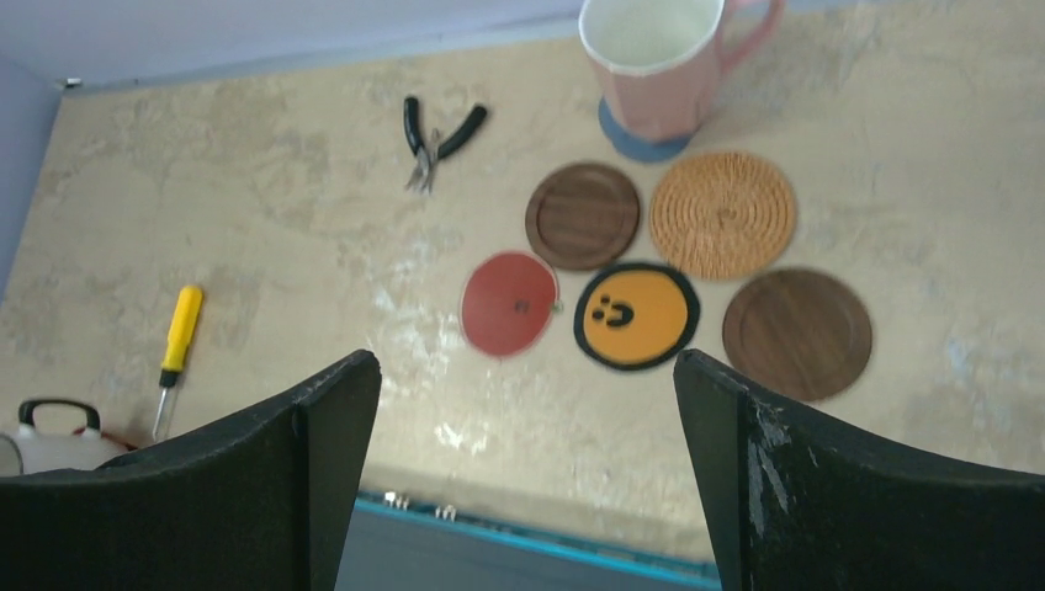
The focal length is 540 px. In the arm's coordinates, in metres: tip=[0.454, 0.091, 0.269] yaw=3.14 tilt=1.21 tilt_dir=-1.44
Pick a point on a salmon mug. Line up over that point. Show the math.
Salmon mug: pixel (651, 89)
Going straight down, the gripper lands at: (648, 423)
Error right in the image ≈ 0.030 m
Error up in the image ≈ 0.187 m
Image right, in the arm's axes = (cos(yaw), sin(yaw)) = (cos(3.14), sin(3.14)) = (-1.000, 0.002)
Image up, in the arm's axes = (-sin(yaw), cos(yaw)) = (-0.002, -1.000)
Move = error right × image right + error up × image up = 0.030 × (-1.000, 0.002) + 0.187 × (-0.002, -1.000) = (-0.030, -0.187) m
Goal = tip + move = (0.454, 0.091) + (-0.030, -0.187) = (0.424, -0.096) m
Length of the move = √((-0.030)² + (-0.187)²) = 0.189 m
Lined up before moving (within 0.02 m)? 0.189 ≥ 0.02, so no
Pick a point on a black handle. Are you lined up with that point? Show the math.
Black handle: pixel (473, 122)
Going straight down, the gripper lands at: (648, 423)
Error right in the image ≈ -0.127 m
Error up in the image ≈ 0.255 m
Image right, in the arm's axes = (cos(yaw), sin(yaw)) = (cos(3.14), sin(3.14)) = (-1.000, 0.002)
Image up, in the arm's axes = (-sin(yaw), cos(yaw)) = (-0.002, -1.000)
Move = error right × image right + error up × image up = -0.127 × (-1.000, 0.002) + 0.255 × (-0.002, -1.000) = (0.126, -0.255) m
Goal = tip + move = (0.454, 0.091) + (0.126, -0.255) = (0.580, -0.164) m
Length of the move = √(0.126² + (-0.255)²) = 0.284 m
Lined up (within 0.02 m)? 0.284 ≥ 0.02, so no
